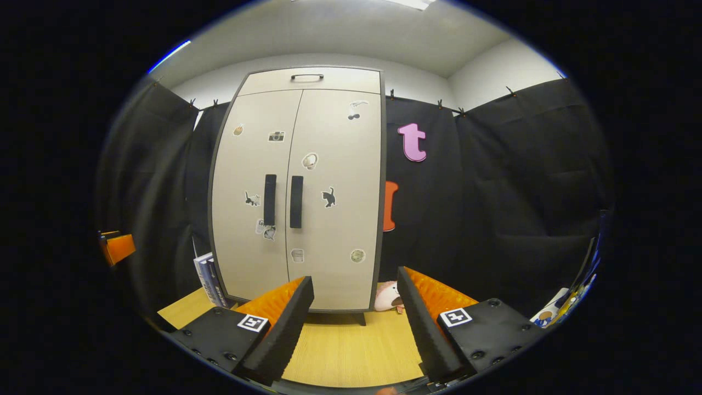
What distance is the small plush toy at (388, 296) from the camera at (cm)? Reply in plain English. -> I'd estimate 68.5 cm.
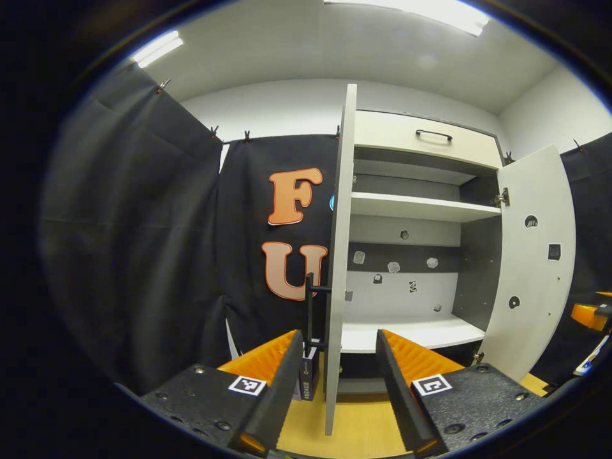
What distance is the shoe cabinet at (410, 300) from the camera at (cm)? Reply in plain English. -> I'd estimate 62.8 cm.
